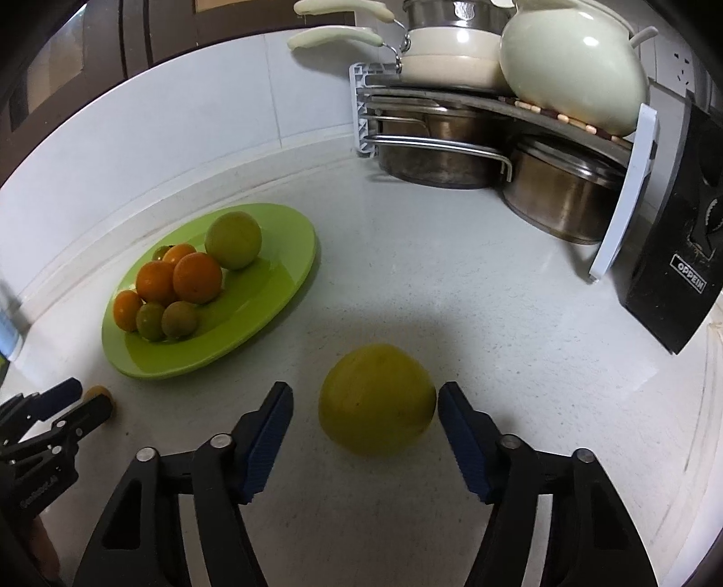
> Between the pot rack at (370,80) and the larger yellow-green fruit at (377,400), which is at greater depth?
pot rack
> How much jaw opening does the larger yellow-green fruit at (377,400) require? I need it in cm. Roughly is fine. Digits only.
5
